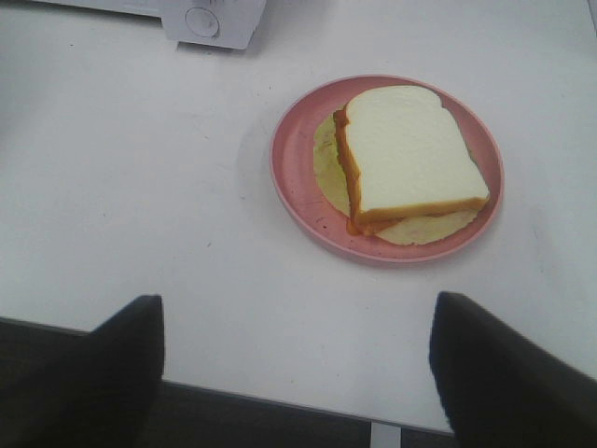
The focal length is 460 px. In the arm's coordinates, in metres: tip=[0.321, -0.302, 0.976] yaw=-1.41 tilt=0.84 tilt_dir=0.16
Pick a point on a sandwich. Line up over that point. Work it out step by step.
Sandwich: pixel (405, 155)
Going straight down, the gripper lands at: (286, 407)
Error right in the image: about 0.098 m
Error up in the image: about 0.193 m
Image right, in the arm's axes = (cos(yaw), sin(yaw)) = (cos(-1.41), sin(-1.41)) = (0.160, -0.987)
Image up, in the arm's axes = (-sin(yaw), cos(yaw)) = (0.987, 0.160)
Move = error right * image right + error up * image up = 0.098 * (0.160, -0.987) + 0.193 * (0.987, 0.160) = (0.206, -0.066) m
New position = tip + move = (0.321, -0.302) + (0.206, -0.066) = (0.527, -0.368) m
Length of the move = sqrt(0.206^2 + (-0.066)^2) = 0.216 m
Already lined up (within 0.02 m)? 0.216 >= 0.02, so no
